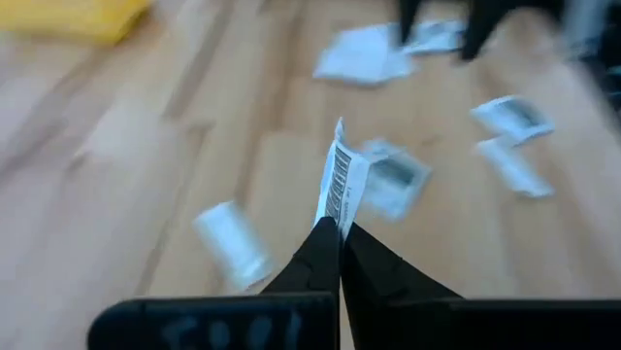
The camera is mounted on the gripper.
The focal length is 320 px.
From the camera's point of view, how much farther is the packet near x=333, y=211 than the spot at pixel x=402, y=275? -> 3.8 centimeters
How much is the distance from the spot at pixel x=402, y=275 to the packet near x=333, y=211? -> 4.1 centimeters
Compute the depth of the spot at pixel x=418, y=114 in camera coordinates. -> 28.3 centimeters
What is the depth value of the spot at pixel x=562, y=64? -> 34.7 centimeters
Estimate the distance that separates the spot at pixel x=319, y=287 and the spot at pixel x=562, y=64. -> 42.5 centimeters
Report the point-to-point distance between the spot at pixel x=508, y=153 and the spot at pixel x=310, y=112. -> 17.1 centimeters
